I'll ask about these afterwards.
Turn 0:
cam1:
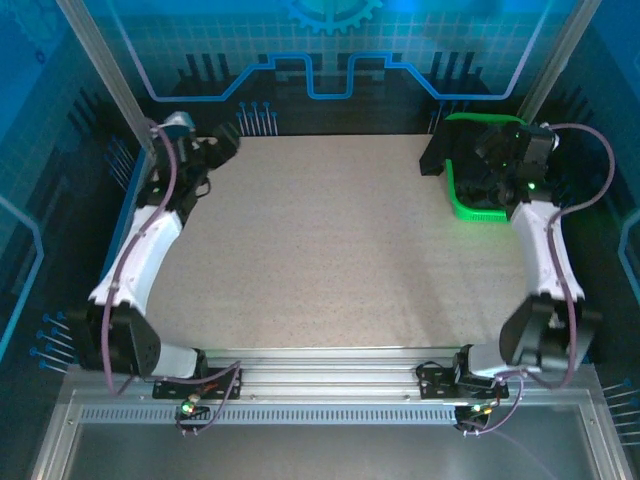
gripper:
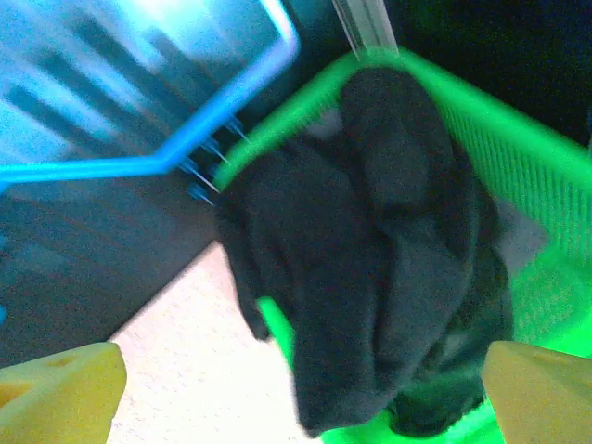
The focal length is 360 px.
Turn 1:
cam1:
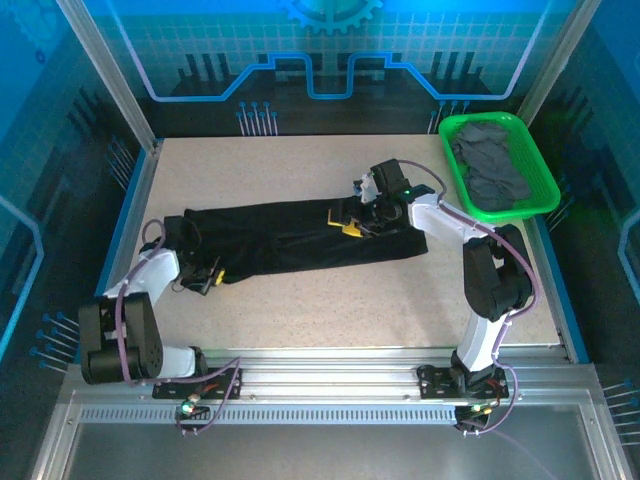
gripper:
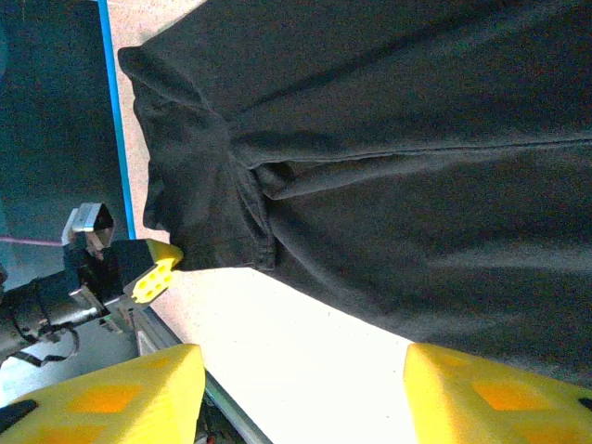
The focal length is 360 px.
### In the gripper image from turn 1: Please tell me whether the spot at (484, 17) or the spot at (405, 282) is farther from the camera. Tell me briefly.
The spot at (405, 282) is further.

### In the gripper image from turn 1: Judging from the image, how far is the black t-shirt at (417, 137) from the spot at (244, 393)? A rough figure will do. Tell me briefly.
That's roughly 34 centimeters.

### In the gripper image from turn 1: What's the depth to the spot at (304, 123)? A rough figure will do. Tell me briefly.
Roughly 24 centimeters.

